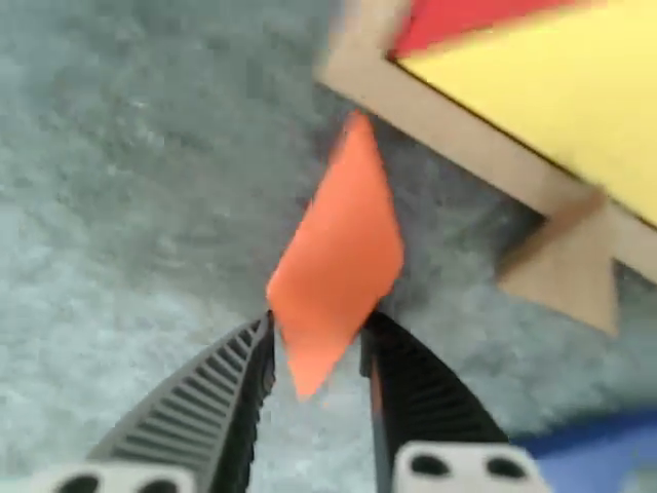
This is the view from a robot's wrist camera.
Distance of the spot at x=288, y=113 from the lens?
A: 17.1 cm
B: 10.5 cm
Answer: B
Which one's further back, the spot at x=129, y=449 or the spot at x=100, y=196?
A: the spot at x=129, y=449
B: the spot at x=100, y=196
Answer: B
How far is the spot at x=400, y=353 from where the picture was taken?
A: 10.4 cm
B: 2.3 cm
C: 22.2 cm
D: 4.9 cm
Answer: A
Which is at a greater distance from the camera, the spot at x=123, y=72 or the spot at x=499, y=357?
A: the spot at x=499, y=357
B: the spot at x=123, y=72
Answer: A
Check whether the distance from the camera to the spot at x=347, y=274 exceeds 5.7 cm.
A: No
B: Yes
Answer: B
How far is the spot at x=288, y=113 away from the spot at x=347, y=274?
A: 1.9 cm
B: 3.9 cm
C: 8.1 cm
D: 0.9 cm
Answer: B
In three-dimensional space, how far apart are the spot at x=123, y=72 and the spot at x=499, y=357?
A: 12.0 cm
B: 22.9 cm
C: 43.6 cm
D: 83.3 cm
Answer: A
